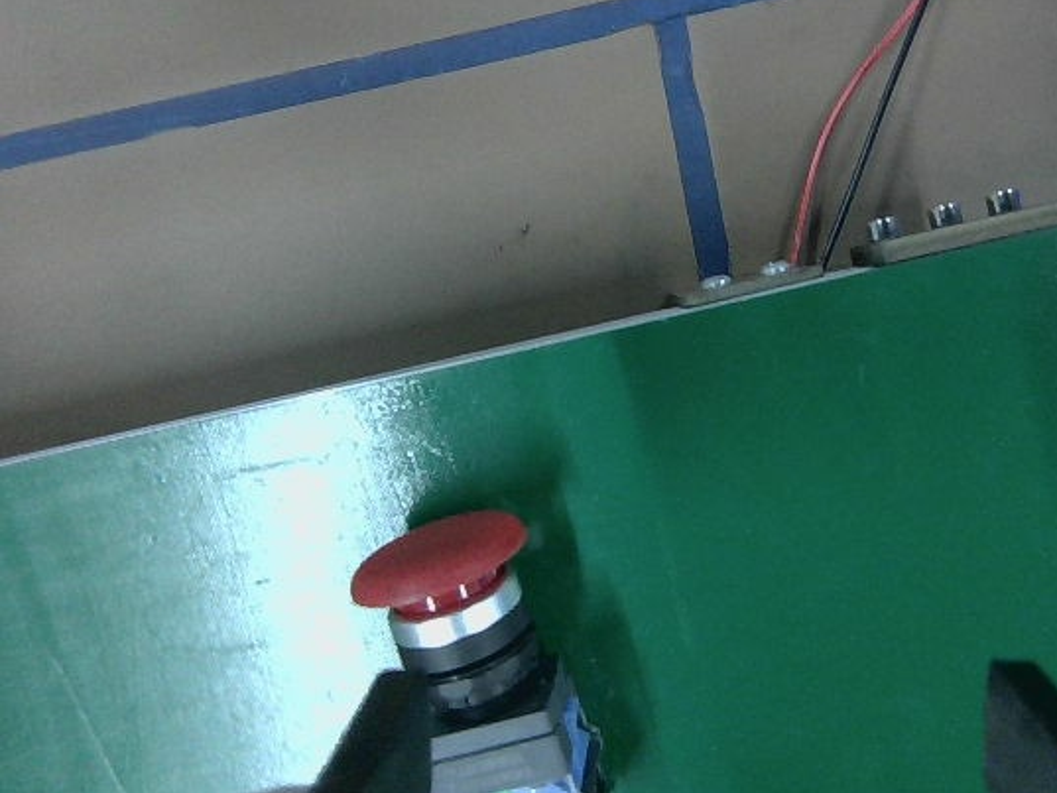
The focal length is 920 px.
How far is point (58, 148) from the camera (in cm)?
28.6
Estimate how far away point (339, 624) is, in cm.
22.2
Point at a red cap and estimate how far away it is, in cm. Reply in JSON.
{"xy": [447, 563], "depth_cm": 20.1}
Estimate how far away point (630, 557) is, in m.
0.22
